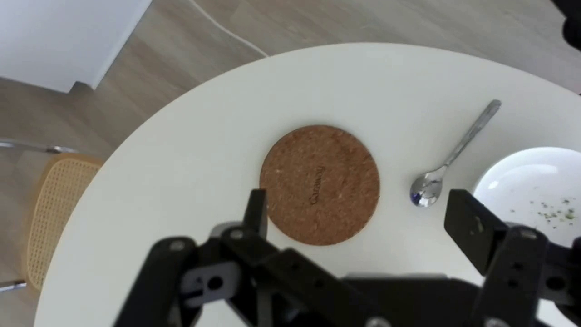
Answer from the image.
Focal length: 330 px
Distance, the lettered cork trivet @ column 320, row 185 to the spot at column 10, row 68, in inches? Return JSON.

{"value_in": 49.1}

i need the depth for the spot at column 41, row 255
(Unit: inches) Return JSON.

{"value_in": 38.1}

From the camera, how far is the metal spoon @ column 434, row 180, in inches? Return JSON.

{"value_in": 18.5}

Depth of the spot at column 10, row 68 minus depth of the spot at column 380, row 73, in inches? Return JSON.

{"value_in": 25.5}

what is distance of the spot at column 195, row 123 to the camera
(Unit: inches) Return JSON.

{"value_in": 21.8}

